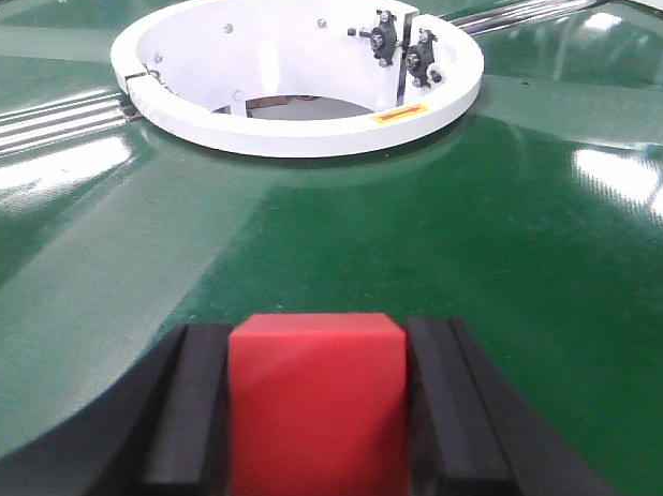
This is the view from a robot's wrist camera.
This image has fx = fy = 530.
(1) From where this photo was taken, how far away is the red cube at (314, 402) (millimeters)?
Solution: around 106 millimeters
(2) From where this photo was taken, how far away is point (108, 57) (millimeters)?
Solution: around 934 millimeters
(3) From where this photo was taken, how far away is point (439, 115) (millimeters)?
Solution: around 703 millimeters
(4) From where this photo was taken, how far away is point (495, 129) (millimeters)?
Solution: around 737 millimeters
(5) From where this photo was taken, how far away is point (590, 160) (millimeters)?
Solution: around 676 millimeters
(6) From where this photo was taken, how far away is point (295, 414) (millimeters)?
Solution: around 107 millimeters
